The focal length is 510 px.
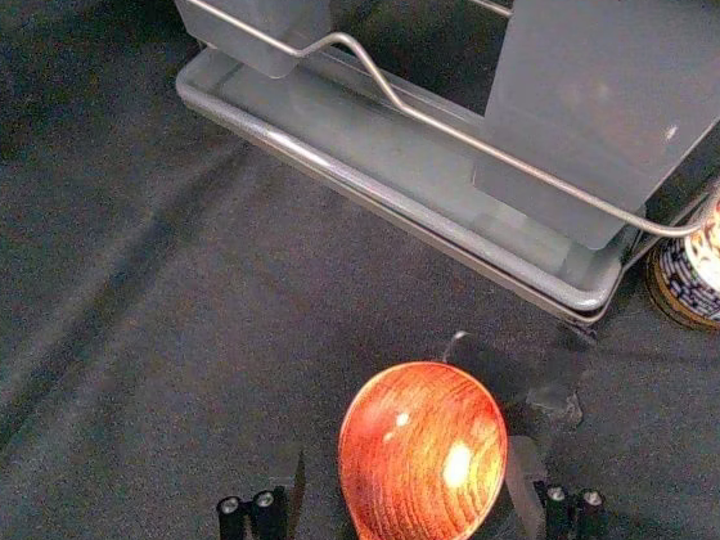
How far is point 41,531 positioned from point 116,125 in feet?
0.631

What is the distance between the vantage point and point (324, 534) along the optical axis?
195mm

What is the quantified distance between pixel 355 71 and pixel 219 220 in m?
0.104

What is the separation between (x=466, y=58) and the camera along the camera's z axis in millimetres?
286

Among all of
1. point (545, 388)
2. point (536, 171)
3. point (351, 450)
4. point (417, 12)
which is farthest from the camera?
point (417, 12)

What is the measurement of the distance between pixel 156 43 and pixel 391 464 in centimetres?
26.5

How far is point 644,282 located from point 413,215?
0.108 meters

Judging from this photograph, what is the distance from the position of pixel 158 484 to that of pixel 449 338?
0.437ft

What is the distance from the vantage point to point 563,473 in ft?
0.655

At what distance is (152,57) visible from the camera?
0.289 metres

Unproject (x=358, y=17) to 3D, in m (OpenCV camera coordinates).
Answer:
(-0.001, -0.151, 0.300)

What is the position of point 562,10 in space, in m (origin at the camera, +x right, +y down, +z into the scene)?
(0.051, -0.065, 0.124)

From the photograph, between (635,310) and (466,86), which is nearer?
(635,310)

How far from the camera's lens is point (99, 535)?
0.198 metres

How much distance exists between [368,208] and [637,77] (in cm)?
13.4

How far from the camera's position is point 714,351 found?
0.693 feet

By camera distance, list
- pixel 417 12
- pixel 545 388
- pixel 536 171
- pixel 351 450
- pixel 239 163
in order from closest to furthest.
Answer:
pixel 536 171, pixel 351 450, pixel 545 388, pixel 239 163, pixel 417 12

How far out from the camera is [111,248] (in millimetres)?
241

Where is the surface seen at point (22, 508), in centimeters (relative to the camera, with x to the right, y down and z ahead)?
(-13.4, 9.5, 20.2)

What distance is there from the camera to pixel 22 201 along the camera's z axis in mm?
253

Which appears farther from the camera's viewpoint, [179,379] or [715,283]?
[179,379]

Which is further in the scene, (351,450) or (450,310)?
(450,310)

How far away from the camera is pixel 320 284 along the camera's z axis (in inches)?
9.00
